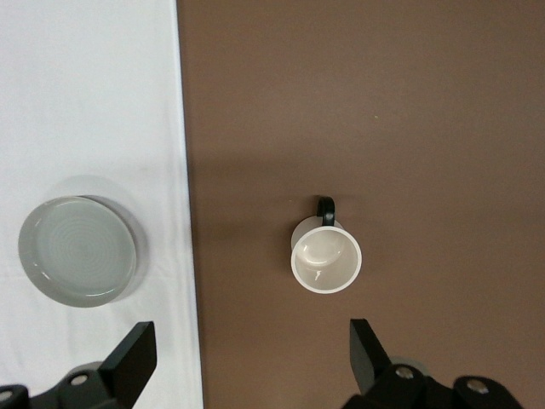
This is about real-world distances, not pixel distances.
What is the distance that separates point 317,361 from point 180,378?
0.799ft

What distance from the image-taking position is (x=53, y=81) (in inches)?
18.86

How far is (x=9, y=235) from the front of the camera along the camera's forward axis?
531 mm

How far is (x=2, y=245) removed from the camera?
53.5 cm

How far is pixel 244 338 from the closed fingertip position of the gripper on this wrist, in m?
0.433

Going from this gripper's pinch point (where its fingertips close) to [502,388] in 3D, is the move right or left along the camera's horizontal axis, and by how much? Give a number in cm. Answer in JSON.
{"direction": "right", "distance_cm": 7.7}

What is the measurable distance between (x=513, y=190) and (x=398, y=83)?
243mm

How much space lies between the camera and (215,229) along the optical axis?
52.3 cm

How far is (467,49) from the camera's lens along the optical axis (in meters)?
0.459

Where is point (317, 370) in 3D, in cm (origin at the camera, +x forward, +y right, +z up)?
(57.1, 7.4, -28.6)

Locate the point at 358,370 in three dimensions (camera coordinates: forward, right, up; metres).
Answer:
(0.132, 0.034, -0.066)

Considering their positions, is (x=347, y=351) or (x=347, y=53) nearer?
(x=347, y=53)

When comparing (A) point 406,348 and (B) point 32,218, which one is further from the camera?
(A) point 406,348

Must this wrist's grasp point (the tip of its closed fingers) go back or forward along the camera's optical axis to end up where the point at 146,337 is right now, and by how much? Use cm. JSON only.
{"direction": "back", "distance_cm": 2.5}

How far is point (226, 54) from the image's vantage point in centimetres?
46.7

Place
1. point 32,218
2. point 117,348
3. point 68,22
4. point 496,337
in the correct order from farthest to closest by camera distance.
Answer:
1. point 496,337
2. point 32,218
3. point 68,22
4. point 117,348

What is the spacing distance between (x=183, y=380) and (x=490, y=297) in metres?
0.542

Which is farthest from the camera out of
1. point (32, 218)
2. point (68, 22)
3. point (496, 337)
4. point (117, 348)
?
point (496, 337)

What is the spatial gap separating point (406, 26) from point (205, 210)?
39.3cm

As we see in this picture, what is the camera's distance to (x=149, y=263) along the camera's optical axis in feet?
1.758

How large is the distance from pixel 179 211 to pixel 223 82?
0.207 m

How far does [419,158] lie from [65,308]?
2.056 ft

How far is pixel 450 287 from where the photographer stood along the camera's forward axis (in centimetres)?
53.5

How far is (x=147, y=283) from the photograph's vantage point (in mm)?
543

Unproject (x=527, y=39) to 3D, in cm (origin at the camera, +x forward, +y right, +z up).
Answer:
(45.5, 35.2, 23.1)

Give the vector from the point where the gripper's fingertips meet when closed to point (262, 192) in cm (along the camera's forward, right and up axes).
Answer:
(34.5, -0.8, 8.1)

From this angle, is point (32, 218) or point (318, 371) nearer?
point (32, 218)
